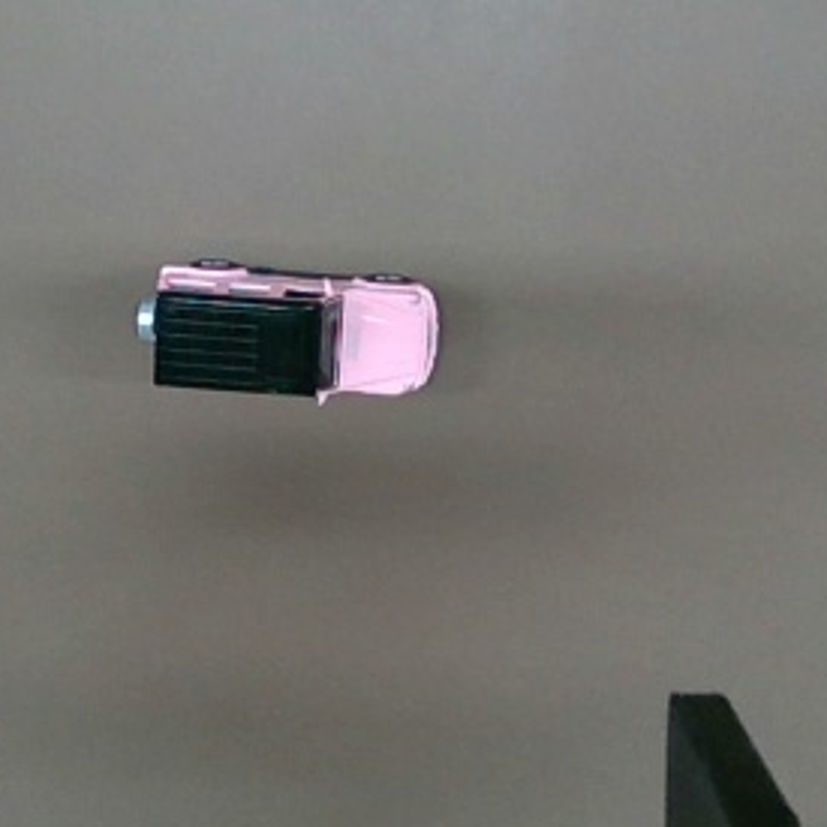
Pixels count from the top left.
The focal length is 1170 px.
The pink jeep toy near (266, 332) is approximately 5.3 cm in width.
